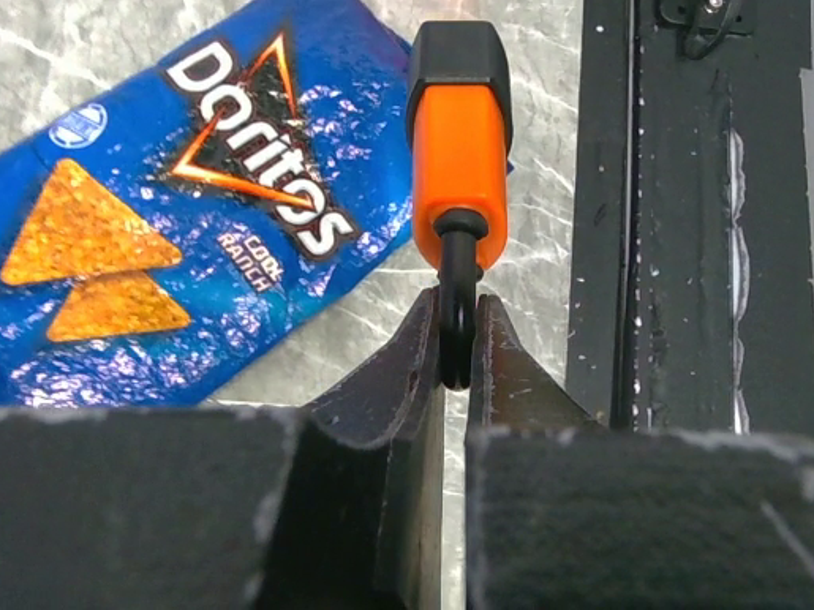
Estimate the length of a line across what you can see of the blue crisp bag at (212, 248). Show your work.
Physical span ≈ 15.9 cm
Endpoints: (115, 89), (272, 345)
Span in the image = sqrt((272 - 115)^2 + (345 - 89)^2) = 300 px
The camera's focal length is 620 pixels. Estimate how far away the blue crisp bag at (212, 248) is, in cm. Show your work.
Distance = focal length * physical span / span in the image = 620 * 15.9 / 300 = 32.9 cm
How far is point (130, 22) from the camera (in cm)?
36.7
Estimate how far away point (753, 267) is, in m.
0.384
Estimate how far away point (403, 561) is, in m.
0.065
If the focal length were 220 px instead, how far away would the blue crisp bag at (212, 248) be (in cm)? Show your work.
Distance = focal length * physical span / span in the image = 220 * 15.9 / 300 = 11.7 cm
